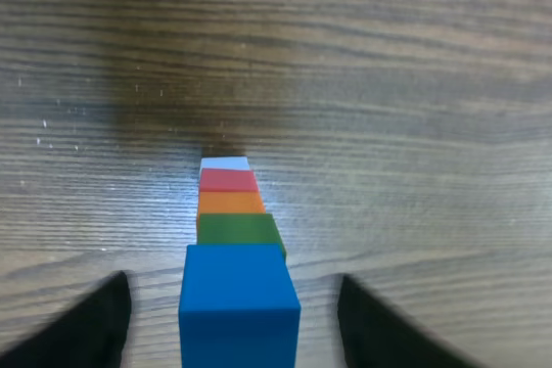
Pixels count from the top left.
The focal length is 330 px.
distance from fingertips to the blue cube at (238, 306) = 2.1 cm
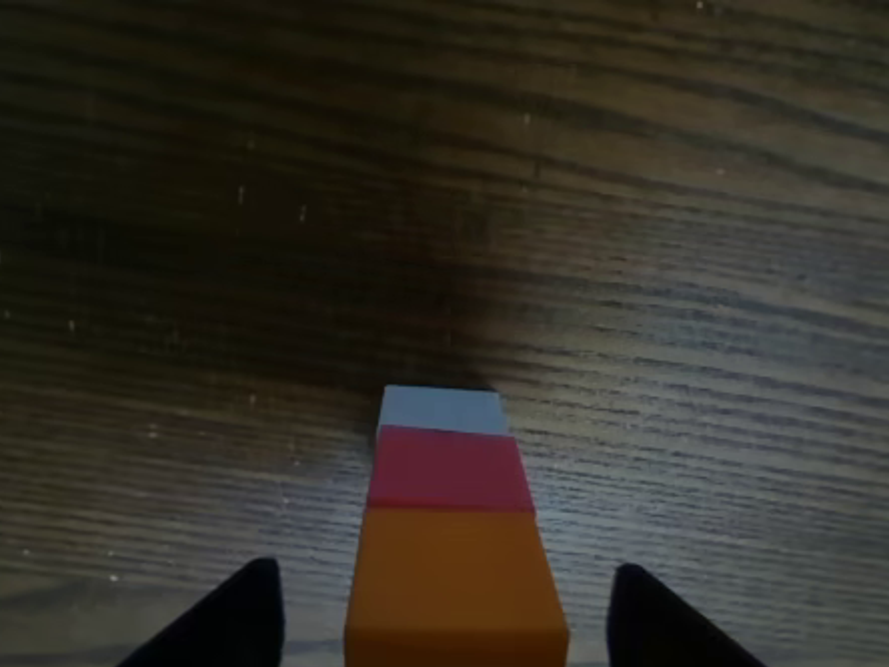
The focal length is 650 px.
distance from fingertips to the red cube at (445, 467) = 2.2 cm
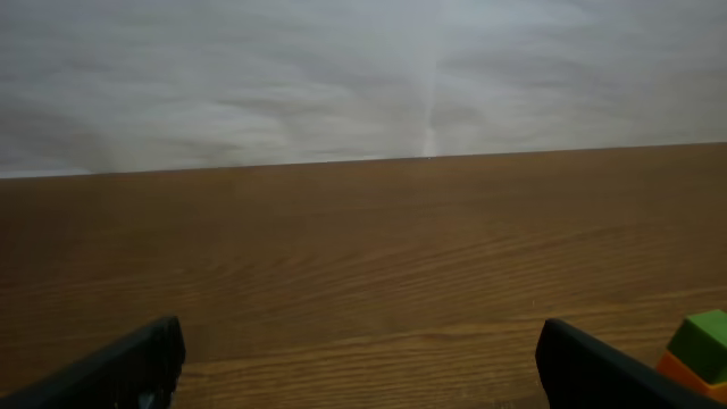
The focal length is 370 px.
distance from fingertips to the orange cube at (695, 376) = 23.3 cm
